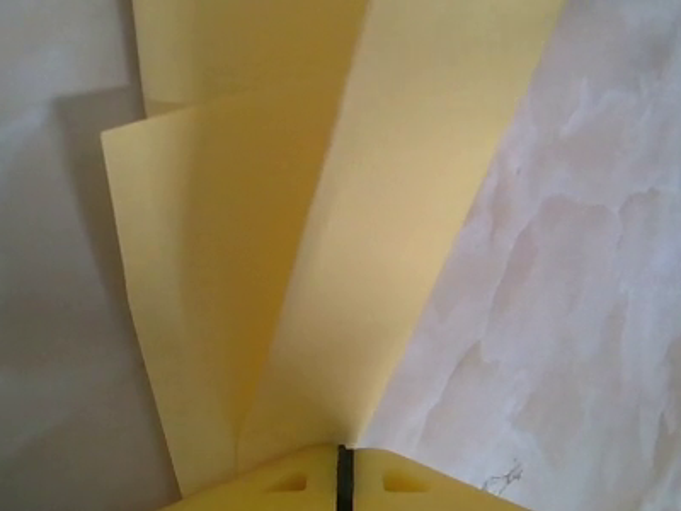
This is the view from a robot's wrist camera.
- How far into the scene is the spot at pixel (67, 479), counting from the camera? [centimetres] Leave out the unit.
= 7.1
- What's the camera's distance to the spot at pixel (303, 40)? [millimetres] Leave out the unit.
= 66
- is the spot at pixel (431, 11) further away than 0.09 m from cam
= no
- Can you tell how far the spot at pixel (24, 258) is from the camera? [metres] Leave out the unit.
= 0.065
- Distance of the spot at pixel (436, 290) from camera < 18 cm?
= yes
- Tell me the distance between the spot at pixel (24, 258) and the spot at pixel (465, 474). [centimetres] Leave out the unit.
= 8.5
